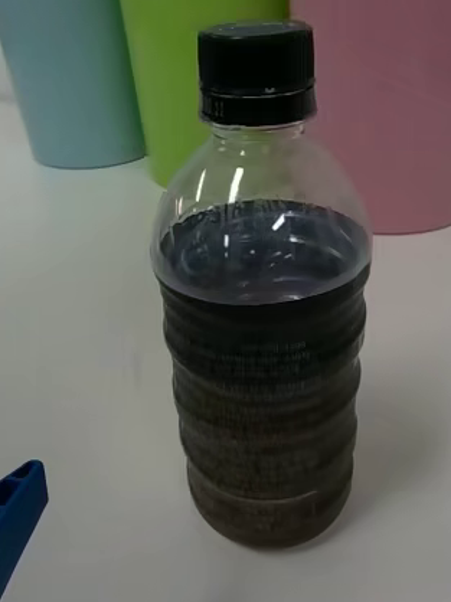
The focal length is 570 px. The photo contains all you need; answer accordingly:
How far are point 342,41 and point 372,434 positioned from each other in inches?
10.24

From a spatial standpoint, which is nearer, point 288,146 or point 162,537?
point 288,146

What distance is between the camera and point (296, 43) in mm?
140

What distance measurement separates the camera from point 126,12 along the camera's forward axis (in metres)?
0.477

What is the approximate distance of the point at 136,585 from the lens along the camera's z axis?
0.702ft

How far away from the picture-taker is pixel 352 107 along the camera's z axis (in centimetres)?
39.5

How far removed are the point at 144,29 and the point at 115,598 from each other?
16.44 inches

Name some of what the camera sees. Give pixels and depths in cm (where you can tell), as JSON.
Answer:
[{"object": "PET bottle", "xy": [261, 294], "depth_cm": 15.4}, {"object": "lime green bin", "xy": [195, 26]}, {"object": "pink bin", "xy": [411, 49], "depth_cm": 36.2}, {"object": "light blue bin", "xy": [58, 35], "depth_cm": 52.9}]

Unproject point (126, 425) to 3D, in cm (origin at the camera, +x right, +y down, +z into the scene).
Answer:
(-5.0, 6.3, 28.6)

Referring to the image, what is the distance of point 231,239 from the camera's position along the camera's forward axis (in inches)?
6.07

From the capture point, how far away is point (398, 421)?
27.4 centimetres

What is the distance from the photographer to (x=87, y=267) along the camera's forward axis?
0.426 metres

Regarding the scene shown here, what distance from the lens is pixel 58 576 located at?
0.220 m

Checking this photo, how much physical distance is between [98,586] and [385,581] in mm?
109

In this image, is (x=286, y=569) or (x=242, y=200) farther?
(x=286, y=569)

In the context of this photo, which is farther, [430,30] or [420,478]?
[430,30]

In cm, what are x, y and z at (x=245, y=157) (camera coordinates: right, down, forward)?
(0.6, -3.9, 15.3)

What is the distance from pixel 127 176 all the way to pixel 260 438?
0.446 m
